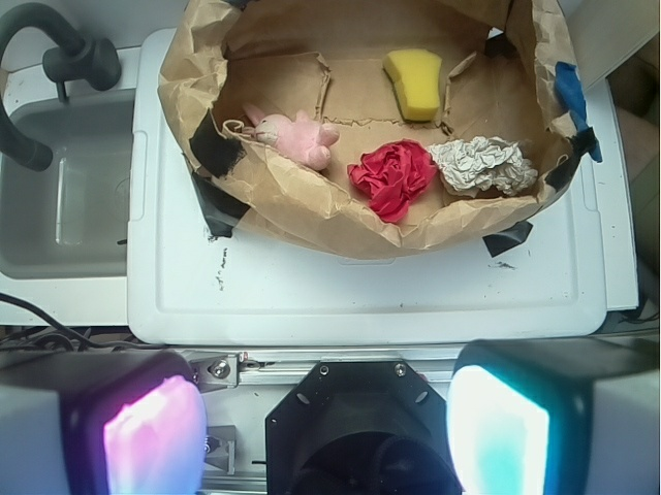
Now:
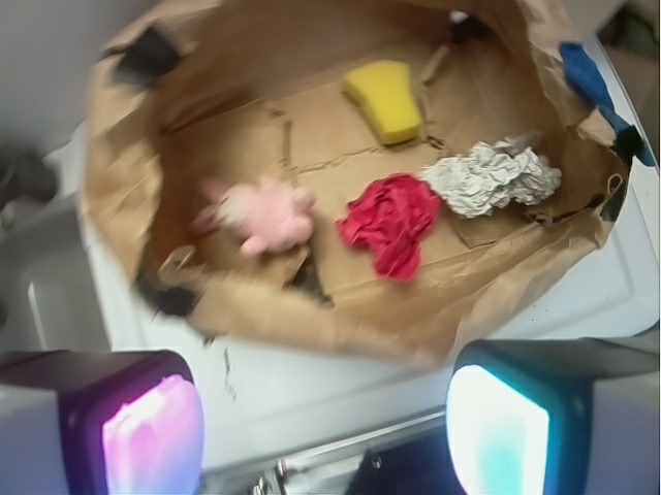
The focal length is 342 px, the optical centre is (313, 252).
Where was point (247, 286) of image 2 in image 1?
[277, 158]
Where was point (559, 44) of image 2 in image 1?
[556, 63]
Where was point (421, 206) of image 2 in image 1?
[420, 171]
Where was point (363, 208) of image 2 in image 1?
[373, 160]
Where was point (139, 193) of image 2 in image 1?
[210, 81]
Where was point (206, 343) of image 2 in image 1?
[209, 240]
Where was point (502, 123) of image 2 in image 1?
[505, 130]
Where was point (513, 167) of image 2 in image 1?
[500, 155]
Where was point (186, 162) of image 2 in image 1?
[238, 87]
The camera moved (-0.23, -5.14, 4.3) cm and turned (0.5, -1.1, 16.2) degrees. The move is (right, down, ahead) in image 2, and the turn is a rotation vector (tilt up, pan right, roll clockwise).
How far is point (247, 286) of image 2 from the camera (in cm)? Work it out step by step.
In image 1: (277, 158)
Lens distortion: small
Corrected for the turn = (277, 158) rotated by (-0.5, 1.1, -16.2) degrees = (259, 174)
Shift in y = 174 − 286 = -112 px
Pixels from centre = 174 − 252 = -78 px
Depth = (focal length × move down − pixels from centre × move ahead) / shift = (342 × (-5.14) − (-78) × 4.3) / (-112) = (-1757.88 − (-335.4)) / (-112) = -1422.48 / (-112) = 12.7 cm
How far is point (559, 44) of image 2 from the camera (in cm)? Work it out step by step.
In image 1: (556, 63)
Lens distortion: too large to triangulate
Estimated depth ≈ 14.4 cm
